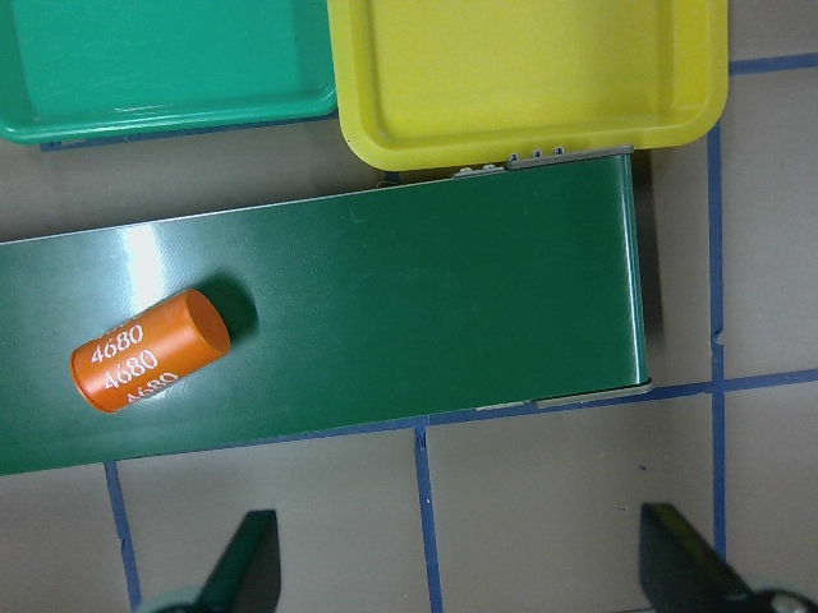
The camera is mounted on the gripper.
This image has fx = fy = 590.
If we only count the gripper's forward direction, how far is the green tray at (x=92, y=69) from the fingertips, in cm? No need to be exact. ~28cm
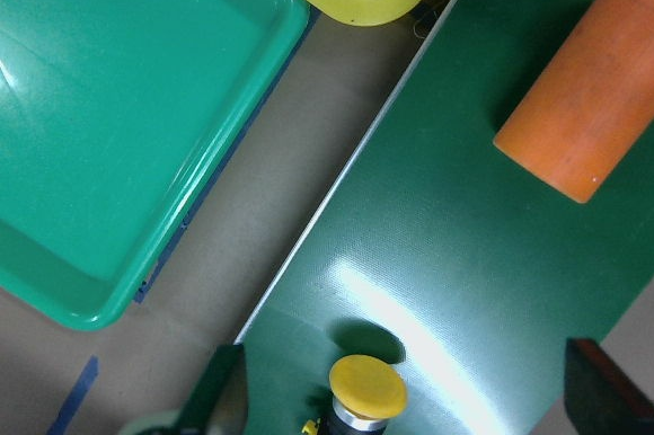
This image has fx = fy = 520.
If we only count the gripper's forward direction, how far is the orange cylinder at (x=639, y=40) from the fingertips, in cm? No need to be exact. ~5cm
